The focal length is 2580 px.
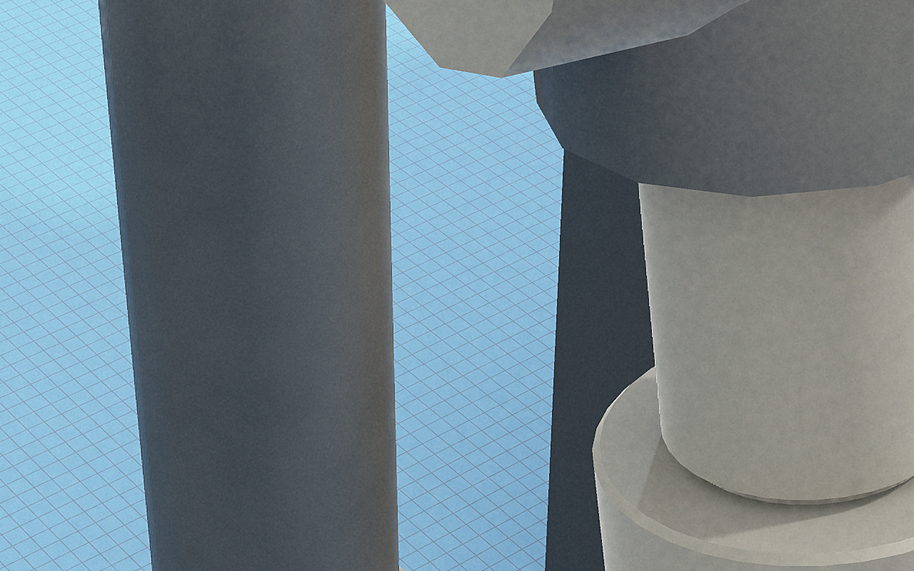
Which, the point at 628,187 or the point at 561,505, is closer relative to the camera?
the point at 628,187

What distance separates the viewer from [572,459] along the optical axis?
1.04m

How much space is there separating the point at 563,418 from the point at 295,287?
305 millimetres

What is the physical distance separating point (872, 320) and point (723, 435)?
0.03 meters

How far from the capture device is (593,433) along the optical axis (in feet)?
3.36

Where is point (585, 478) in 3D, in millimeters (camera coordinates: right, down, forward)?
(52, 78, 1042)

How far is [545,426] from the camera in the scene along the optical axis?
124.2 cm

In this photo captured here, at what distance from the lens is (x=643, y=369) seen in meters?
0.99

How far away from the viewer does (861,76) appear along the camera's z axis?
369mm

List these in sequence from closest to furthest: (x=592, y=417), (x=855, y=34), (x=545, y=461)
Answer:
1. (x=855, y=34)
2. (x=592, y=417)
3. (x=545, y=461)

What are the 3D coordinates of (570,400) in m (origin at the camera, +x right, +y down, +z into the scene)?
(0.045, 0.046, 1.025)

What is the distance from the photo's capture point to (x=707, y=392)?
0.42 meters

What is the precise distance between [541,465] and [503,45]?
87.1 centimetres

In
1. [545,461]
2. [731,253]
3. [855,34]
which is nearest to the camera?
[855,34]

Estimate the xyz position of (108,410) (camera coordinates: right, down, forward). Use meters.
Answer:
(-0.169, 0.060, 1.247)

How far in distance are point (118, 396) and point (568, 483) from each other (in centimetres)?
29.5

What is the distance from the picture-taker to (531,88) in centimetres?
148.4

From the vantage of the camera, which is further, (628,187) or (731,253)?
(628,187)

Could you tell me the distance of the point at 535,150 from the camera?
56.39 inches

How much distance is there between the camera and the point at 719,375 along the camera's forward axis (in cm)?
41.6

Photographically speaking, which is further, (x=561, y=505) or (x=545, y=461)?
(x=545, y=461)

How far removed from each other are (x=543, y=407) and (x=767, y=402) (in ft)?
2.76

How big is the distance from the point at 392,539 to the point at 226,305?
0.13 metres
